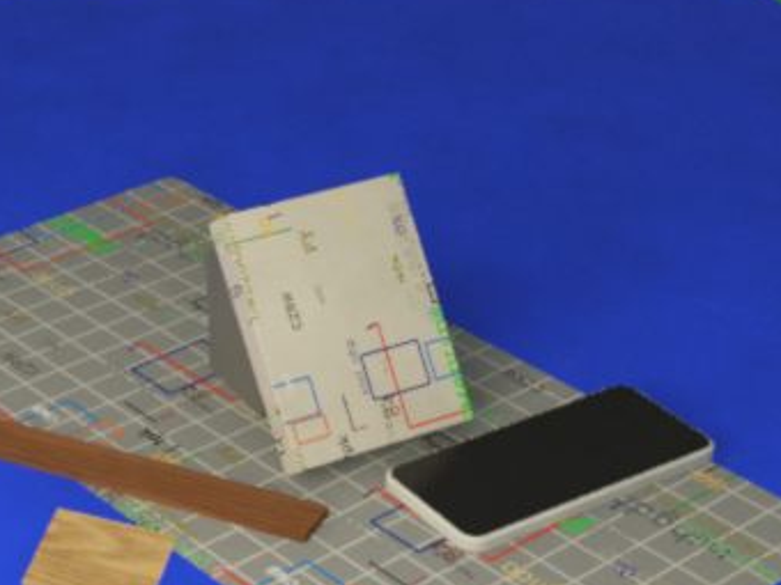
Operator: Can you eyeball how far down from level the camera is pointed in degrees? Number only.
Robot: 28
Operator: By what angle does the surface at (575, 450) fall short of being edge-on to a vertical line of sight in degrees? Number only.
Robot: 90
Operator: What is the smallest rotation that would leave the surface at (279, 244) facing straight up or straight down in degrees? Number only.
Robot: 53
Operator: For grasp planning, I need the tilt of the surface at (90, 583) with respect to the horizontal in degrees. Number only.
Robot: 9
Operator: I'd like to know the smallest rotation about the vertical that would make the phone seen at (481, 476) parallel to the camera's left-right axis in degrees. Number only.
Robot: 35
